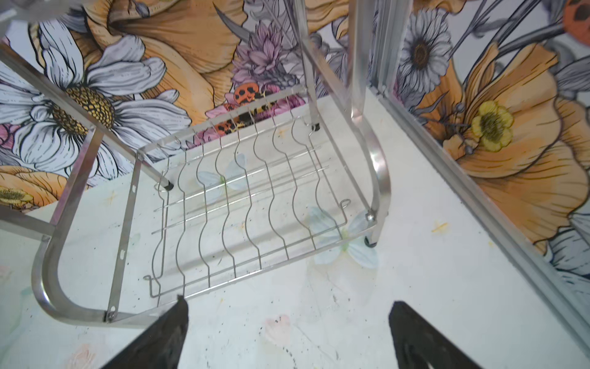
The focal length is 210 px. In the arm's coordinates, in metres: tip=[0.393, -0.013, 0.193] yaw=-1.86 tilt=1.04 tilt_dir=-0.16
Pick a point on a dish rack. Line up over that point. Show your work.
Dish rack: at (242, 197)
Spot straight below the gripper: (324, 324)
Gap right in the picture: about -0.131 m
Gap up in the picture: about 0.182 m
Picture right, in the arm's axes = (cos(yaw), sin(yaw)) = (cos(-1.86), sin(-1.86)) = (-0.285, -0.958)
Picture up, in the arm's axes = (-sin(yaw), cos(yaw)) = (0.958, -0.285)
Move = gap right * picture right + gap up * picture up = -0.131 * (-0.285, -0.958) + 0.182 * (0.958, -0.285) = (0.212, 0.074) m
Target = tip + move = (0.393, -0.013) + (0.212, 0.074) = (0.605, 0.061) m
Length of the move = sqrt(0.212^2 + 0.074^2) = 0.225 m
Lined up to begin with (within 0.02 m)? 0.225 >= 0.02, so no
